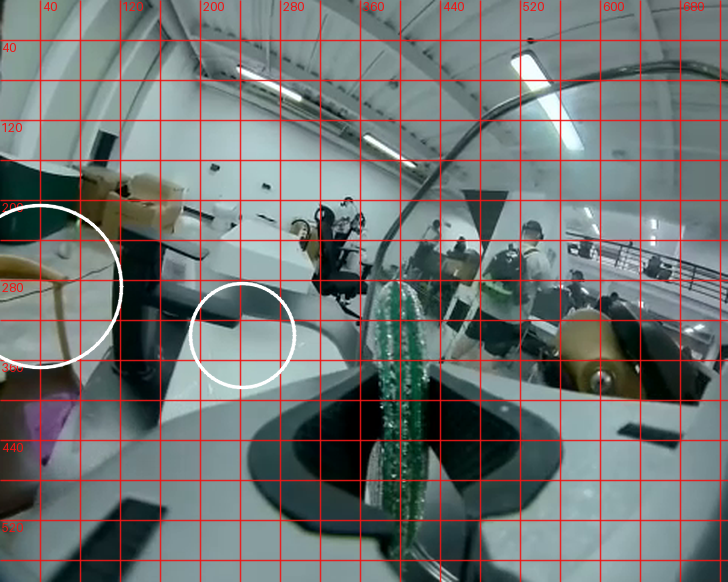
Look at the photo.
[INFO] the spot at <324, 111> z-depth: 3.48 metres.
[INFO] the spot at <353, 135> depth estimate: 4.12 metres.
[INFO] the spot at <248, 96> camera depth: 3.26 metres.
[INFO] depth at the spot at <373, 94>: 2.70 metres.
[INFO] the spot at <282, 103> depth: 3.45 metres.
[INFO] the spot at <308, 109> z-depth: 3.54 metres.
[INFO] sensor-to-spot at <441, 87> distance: 1.73 metres.
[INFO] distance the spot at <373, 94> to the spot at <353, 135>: 1.49 metres.
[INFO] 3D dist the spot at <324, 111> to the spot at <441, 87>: 2.64 metres.
